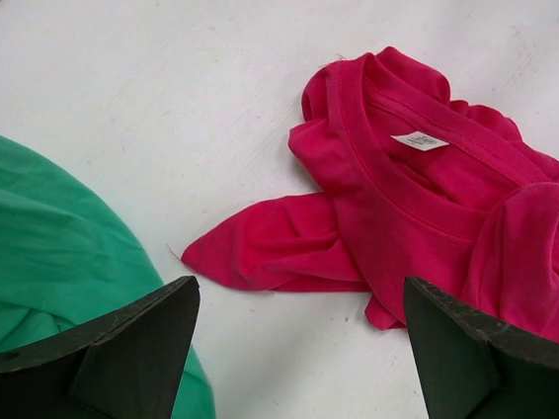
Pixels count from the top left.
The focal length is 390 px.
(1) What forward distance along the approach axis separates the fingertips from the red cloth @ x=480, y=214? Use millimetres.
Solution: Estimated 78 millimetres.
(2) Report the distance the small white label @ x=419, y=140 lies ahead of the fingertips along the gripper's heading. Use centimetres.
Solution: 12.2 centimetres.
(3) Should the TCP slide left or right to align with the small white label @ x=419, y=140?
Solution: From what I can see, right.
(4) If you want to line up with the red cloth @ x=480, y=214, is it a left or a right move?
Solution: Right, no doubt.
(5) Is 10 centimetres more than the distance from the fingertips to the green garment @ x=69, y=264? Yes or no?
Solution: No.
